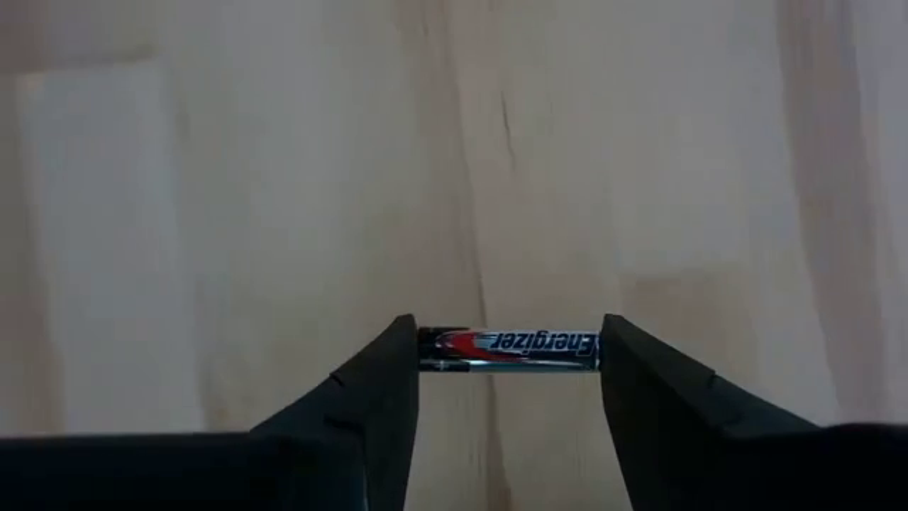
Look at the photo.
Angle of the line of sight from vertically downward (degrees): 4 deg
